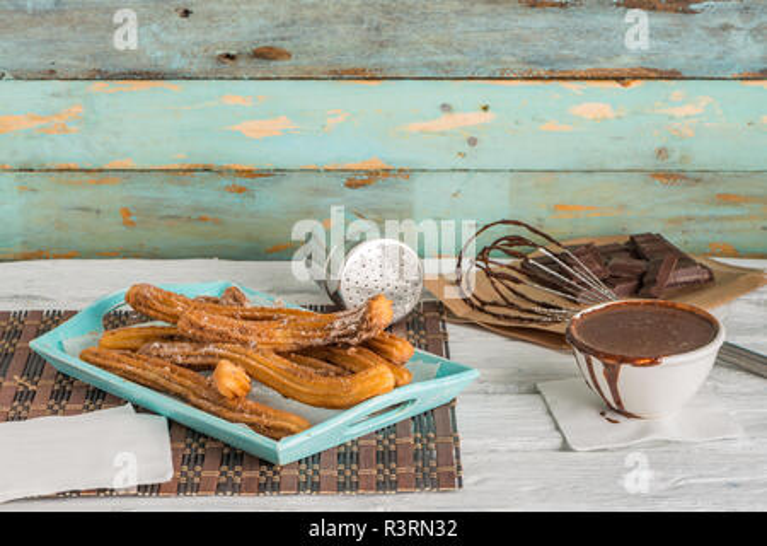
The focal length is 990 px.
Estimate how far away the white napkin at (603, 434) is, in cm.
99.8
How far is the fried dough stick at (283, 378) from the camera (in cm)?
98.2
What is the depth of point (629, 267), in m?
1.322
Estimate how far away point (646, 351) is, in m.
0.970
